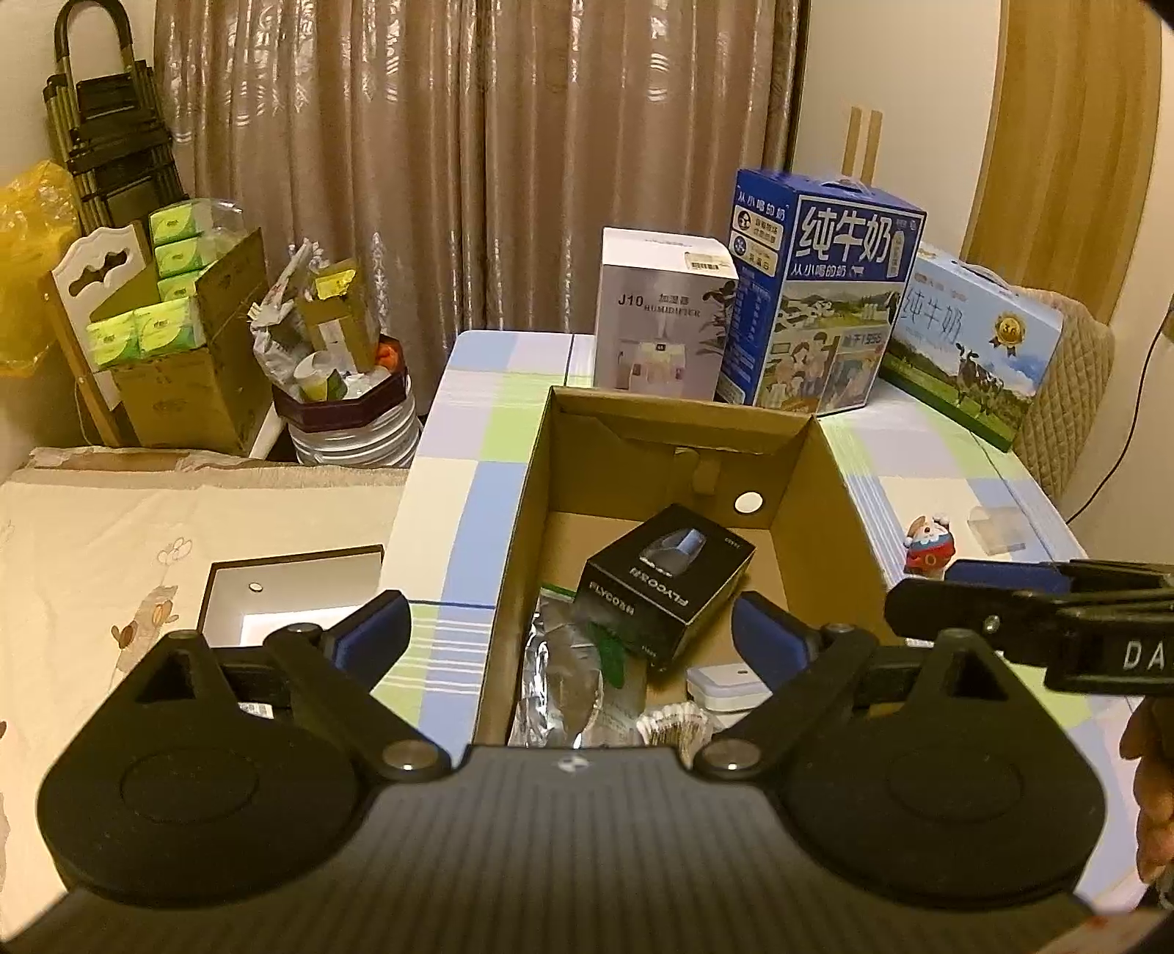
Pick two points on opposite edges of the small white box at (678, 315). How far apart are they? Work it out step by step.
True size ~ 13.0 cm
Edge pixels: (597, 307), (727, 320)
Size in pixels = sqrt((727 - 597)**2 + (320 - 307)**2) = 131 px
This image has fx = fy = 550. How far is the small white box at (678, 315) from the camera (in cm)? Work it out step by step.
Distance from the camera = focal length * true size / size in pixels = 550 * 13.0 / 131 = 54.6 cm
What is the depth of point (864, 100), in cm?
85.7
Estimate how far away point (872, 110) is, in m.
0.830
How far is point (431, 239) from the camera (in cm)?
148.1
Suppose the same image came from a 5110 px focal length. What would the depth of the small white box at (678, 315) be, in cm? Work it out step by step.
Distance from the camera = focal length * true size / size in pixels = 5110 * 13.0 / 131 = 507.1 cm
